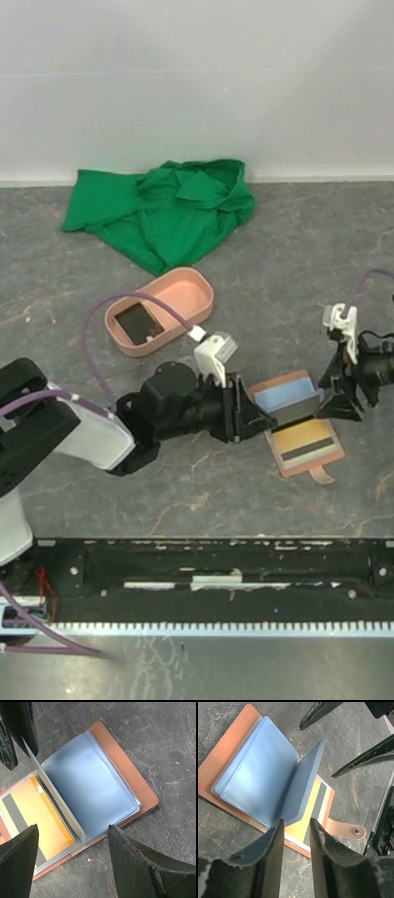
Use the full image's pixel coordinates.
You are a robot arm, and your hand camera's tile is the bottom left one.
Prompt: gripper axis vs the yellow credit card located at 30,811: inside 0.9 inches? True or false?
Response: false

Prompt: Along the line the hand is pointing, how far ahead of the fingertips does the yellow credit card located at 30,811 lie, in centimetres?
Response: 4.1 centimetres

